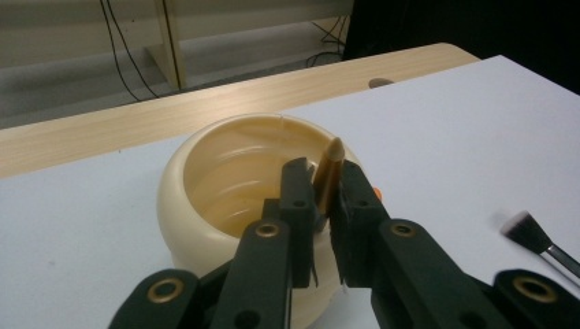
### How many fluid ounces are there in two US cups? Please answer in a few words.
16 US fluid ounces

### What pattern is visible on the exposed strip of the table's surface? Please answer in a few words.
Light wood grain

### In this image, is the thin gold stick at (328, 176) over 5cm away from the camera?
Yes

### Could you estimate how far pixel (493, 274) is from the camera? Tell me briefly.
Pixel (493, 274) has a depth from the camera of 22.4cm.

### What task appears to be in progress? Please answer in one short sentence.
The gripper appears to be moving a pointed, yellowish stick into or out of a round, cream-coloured container.

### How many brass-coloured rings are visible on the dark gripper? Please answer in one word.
Four

